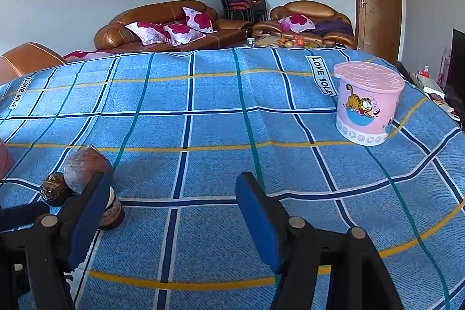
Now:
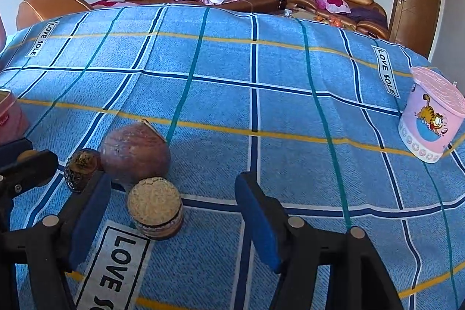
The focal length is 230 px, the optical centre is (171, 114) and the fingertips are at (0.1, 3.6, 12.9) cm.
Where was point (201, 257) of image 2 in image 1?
[136, 239]
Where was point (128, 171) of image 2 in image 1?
[79, 181]
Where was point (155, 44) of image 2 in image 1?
[110, 90]
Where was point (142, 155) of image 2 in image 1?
[88, 167]
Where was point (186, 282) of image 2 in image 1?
[125, 257]
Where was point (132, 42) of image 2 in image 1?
[92, 90]
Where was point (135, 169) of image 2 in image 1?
[84, 178]
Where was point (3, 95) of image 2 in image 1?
out of view
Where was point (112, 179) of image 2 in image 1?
[72, 188]
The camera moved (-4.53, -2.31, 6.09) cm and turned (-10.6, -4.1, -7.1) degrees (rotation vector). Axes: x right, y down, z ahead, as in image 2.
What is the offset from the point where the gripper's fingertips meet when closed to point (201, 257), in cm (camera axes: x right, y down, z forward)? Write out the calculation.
Same point in image 1: (136, 239)
Lens distortion: significant, but it mostly cancels in the depth
With the camera's turn undone = (136, 239) rotated by (10.6, 4.1, 7.1) degrees = (143, 184)
Parallax in y = 184 - 257 = -73 px
Pixels from centre = 184 - 114 = 70 px
Depth = (focal length · move down - pixels from centre · move ahead) / parallax = (230 · (-2.31) - 70 · 6.09) / (-73) = (-531.3 - 426.3) / (-73) = -957.6 / (-73) = 13.1 cm
Right of the camera ≈ 2.0 cm
Down from the camera ≈ 9.5 cm
Offset = (right, down, depth) - fingertips = (2.0, 9.5, 13.1) - (0.1, 3.6, 12.9) = (1.9, 5.9, 0.2) cm
Between the fingers? no
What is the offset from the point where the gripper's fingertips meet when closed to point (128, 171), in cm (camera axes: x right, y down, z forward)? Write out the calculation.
Same point in image 1: (79, 181)
Lens distortion: significant, but it mostly cancels in the depth
With the camera's turn undone = (79, 181) rotated by (10.6, 4.1, 7.1) degrees = (96, 126)
Parallax in y = 126 - 171 = -45 px
Pixels from centre = 126 - 114 = 12 px
Depth = (focal length · move down - pixels from centre · move ahead) / parallax = (230 · (-2.31) - 12 · 6.09) / (-45) = (-531.3 - 73.08) / (-45) = -604.38 / (-45) = 13.4 cm
Right of the camera = (x - centre x) · depth / focal length = (128 - 171) · 13.4 / 230 = -2.5 cm
Down from the camera = (y - centre y) · depth / focal length = (171 - 114) · 13.4 / 230 = 3.3 cm
Offset = (right, down, depth) - fingertips = (-2.5, 3.3, 13.4) - (0.1, 3.6, 12.9) = (-2.6, -0.3, 0.5) cm
Between the fingers? maybe
